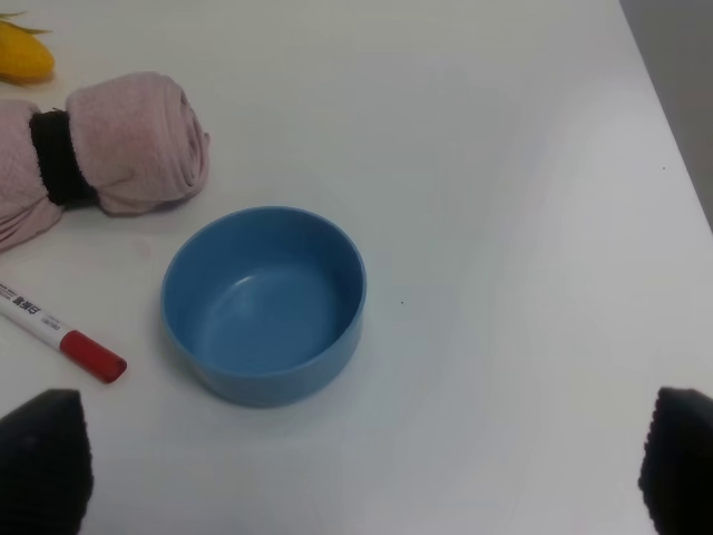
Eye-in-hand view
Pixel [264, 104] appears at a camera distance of 54 cm.
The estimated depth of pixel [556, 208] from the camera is 48 cm.
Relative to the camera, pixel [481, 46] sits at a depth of 58 cm.
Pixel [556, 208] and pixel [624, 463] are 18 cm apart.
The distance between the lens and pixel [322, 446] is 37 cm.
